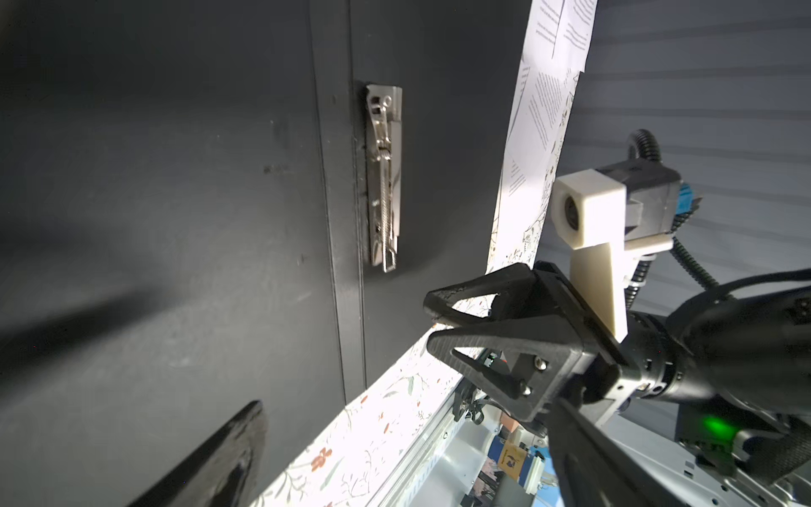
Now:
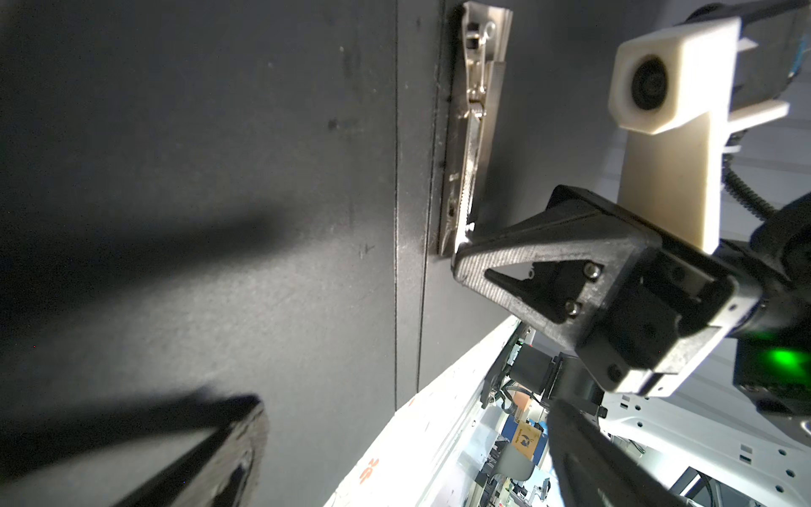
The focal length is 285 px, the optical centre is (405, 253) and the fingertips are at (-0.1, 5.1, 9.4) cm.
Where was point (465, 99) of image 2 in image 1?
[375, 147]
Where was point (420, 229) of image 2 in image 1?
[352, 244]
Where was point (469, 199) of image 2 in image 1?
[388, 217]
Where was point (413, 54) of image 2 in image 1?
[332, 120]
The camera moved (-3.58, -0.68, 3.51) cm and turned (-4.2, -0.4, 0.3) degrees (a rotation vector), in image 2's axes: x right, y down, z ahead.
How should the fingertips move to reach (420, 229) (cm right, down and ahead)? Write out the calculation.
In image 1: (352, 244)
Lens distortion: small
With the camera's turn undone = (352, 244) rotated by (4.2, 0.4, -0.3) degrees = (354, 223)
Disparity in x = 354 - 420 = -66 px
Pixels from centre = 354 - 405 = -51 px
Depth = (focal length * move right - pixels from centre * move ahead) / disparity = (285 * (-3.58) - (-51) * 3.51) / (-66) = (-1020.3 - (-179.01)) / (-66) = -841.29 / (-66) = 12.7 cm
Right of the camera = (x - centre x) * depth / focal length = (420 - 405) * 12.7 / 285 = 0.7 cm
Down from the camera = (y - centre y) * depth / focal length = (229 - 253) * 12.7 / 285 = -1.1 cm
From the fingertips = (right, down, depth) - fingertips = (0.7, -1.1, 12.7) - (-0.1, 5.1, 9.4) = (0.8, -6.2, 3.3) cm
Between the fingers? no
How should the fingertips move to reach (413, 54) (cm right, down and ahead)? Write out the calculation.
In image 1: (332, 120)
Lens distortion: small
With the camera's turn undone = (332, 120) rotated by (4.2, 0.4, -0.3) degrees = (331, 94)
Disparity in x = 331 - 413 = -82 px
Pixels from centre = 331 - 405 = -74 px
Depth = (focal length * move right - pixels from centre * move ahead) / disparity = (285 * (-3.58) - (-74) * 3.51) / (-82) = (-1020.3 - (-259.74)) / (-82) = -760.56 / (-82) = 9.3 cm
Right of the camera ~ 0.3 cm
Down from the camera ~ -6.1 cm
From the fingertips = (right, down, depth) - fingertips = (0.3, -6.1, 9.3) - (-0.1, 5.1, 9.4) = (0.4, -11.2, -0.1) cm
Between the fingers? no
